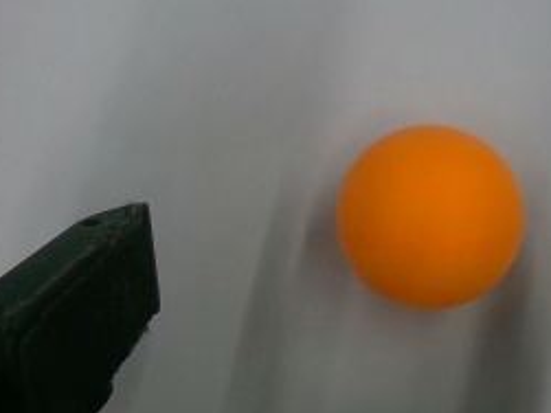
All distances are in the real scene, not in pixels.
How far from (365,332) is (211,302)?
0.043m

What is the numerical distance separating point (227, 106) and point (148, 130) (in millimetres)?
25

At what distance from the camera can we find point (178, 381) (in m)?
0.136

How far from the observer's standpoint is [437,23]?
0.436 ft

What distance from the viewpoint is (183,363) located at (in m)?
0.136

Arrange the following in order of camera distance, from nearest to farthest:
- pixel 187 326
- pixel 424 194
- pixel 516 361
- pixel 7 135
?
pixel 424 194 → pixel 516 361 → pixel 187 326 → pixel 7 135

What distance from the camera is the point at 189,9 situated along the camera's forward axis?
0.152 metres

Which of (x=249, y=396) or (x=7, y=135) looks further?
(x=7, y=135)

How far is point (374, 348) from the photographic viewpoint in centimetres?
12.5

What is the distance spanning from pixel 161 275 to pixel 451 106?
3.74 inches

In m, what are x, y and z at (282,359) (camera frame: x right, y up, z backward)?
(0.002, -0.041, -0.130)

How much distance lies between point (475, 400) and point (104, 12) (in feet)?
0.521

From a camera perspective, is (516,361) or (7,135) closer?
(516,361)

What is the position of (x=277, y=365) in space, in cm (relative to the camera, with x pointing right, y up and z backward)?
(0.1, -4.3, -13.0)

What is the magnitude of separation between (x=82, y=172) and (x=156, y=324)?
0.167 ft

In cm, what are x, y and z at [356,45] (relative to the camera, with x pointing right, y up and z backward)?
(2.4, 4.8, -13.8)

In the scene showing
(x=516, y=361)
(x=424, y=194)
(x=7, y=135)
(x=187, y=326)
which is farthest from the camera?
(x=7, y=135)

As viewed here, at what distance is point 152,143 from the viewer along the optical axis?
0.148m

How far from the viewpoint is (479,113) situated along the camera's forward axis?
0.127 metres

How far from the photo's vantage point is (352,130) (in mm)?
134

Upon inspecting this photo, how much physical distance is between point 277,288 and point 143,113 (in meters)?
0.067

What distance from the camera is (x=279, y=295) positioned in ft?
0.435

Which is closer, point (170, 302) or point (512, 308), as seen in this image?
point (512, 308)
